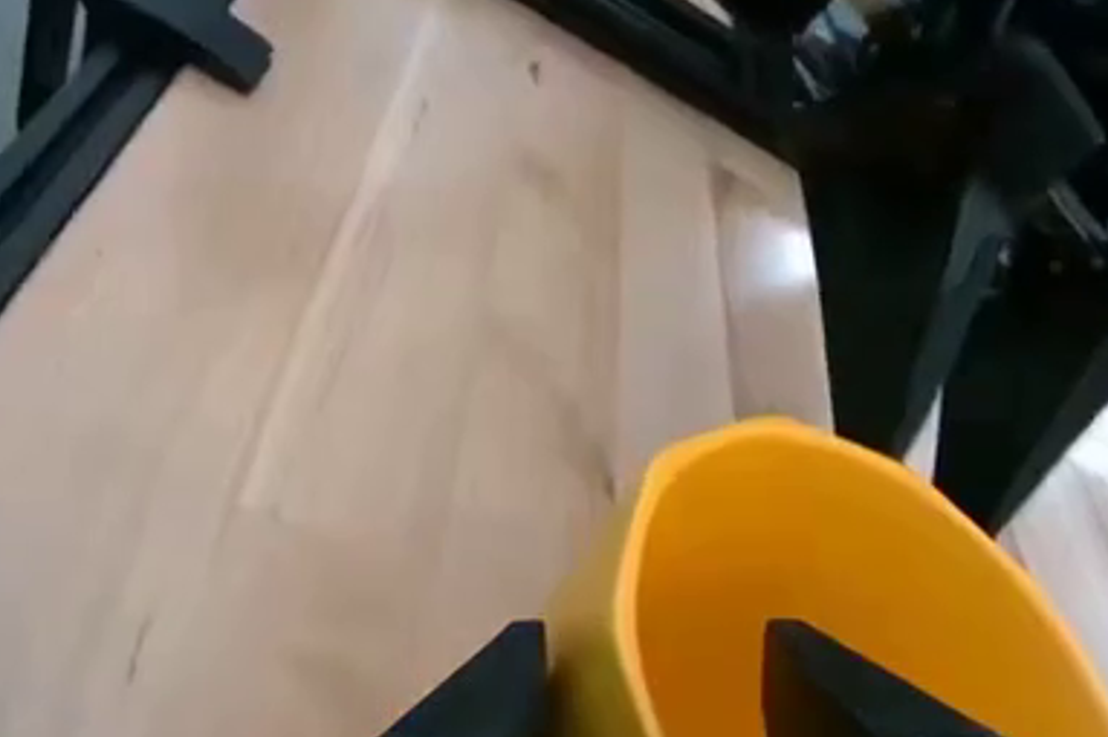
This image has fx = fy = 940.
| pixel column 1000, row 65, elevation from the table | 0.131 m |
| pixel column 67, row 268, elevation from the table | 0.000 m |
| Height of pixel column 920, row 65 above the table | 0.121 m |
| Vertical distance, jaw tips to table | 0.082 m |
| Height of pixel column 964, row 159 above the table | 0.116 m |
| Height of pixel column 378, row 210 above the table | 0.000 m |
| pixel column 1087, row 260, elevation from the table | 0.109 m |
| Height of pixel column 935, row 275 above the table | 0.101 m |
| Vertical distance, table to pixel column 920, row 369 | 0.089 m |
